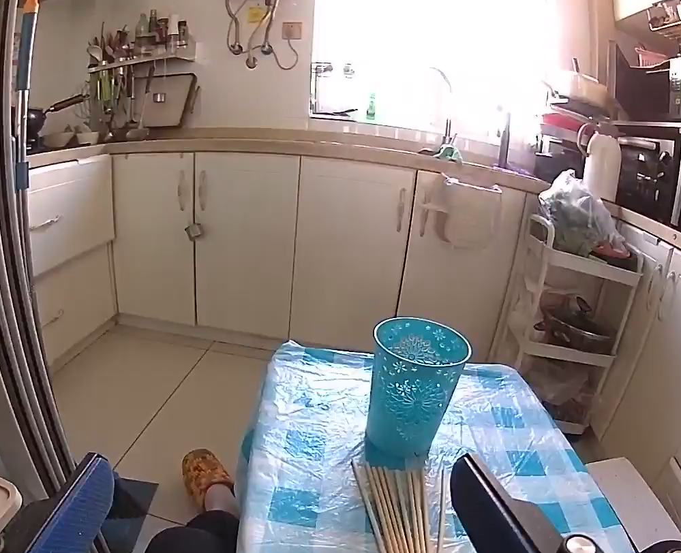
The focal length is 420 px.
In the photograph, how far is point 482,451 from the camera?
551 millimetres

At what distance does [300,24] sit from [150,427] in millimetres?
1717

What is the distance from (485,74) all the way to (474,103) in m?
0.162

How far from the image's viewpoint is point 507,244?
4.270 ft

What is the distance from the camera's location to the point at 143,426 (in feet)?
3.486

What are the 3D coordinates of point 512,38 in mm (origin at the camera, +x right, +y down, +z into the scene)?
(831, -1126, 1611)

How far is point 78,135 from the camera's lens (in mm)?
1587

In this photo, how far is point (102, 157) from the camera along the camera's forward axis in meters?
1.277

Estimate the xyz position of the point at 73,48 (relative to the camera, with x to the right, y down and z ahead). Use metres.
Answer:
(-1.228, -1.196, 1.537)

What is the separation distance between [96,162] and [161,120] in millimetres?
517

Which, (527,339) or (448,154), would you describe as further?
(448,154)

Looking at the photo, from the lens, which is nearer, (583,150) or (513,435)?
(513,435)

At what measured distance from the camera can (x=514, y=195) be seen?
4.117 feet

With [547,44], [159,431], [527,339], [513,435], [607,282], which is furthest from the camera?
[547,44]

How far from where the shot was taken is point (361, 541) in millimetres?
384

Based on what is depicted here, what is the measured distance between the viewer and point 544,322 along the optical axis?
3.831 feet

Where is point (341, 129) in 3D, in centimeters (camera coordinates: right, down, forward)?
(2.1, -65.4, 178.7)

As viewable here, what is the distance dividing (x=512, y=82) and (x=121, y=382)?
203.2cm

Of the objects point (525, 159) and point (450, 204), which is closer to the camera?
point (450, 204)

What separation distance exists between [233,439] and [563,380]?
1.062m

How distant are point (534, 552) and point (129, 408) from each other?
1.306m

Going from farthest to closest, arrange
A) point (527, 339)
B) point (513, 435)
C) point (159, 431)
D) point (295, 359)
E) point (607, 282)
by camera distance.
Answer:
point (607, 282) → point (527, 339) → point (159, 431) → point (295, 359) → point (513, 435)

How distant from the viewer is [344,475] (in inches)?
19.04
